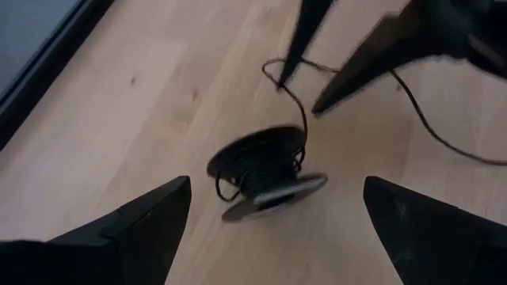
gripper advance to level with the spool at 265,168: 4.4 centimeters
